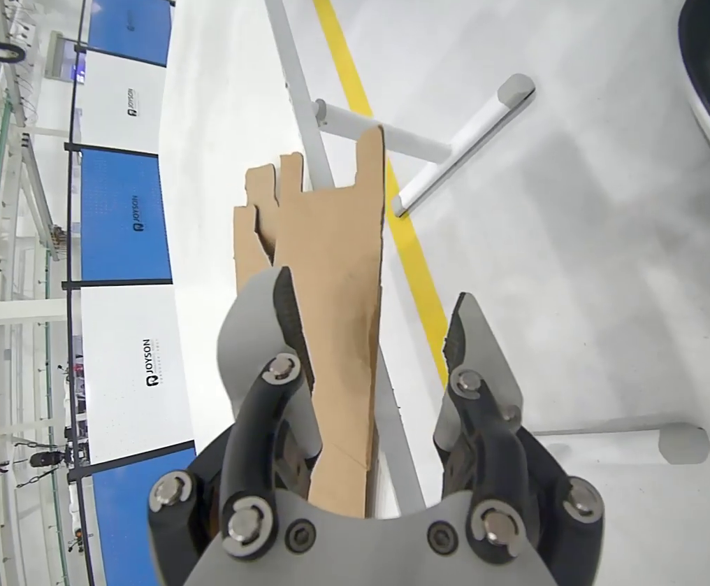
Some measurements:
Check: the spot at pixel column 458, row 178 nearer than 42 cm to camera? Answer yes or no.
no
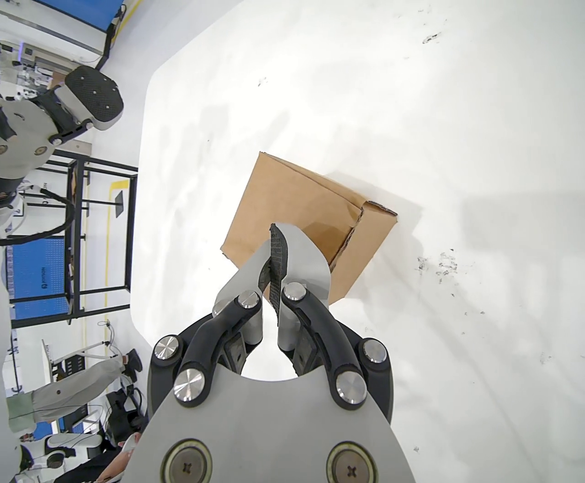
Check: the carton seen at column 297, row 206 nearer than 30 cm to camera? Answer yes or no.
yes
